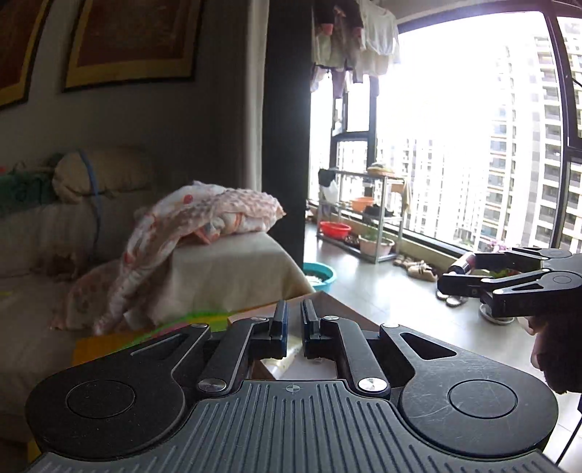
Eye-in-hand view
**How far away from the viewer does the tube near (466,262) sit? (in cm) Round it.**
24 centimetres.

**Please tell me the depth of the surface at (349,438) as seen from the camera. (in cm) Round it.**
4 centimetres.

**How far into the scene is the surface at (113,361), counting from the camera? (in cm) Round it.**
6 centimetres.

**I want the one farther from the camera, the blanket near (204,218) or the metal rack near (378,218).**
The metal rack.

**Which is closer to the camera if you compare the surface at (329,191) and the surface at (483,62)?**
The surface at (483,62).

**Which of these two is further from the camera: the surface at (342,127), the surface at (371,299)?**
The surface at (342,127).

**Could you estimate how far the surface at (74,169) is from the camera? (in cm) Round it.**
77 centimetres.

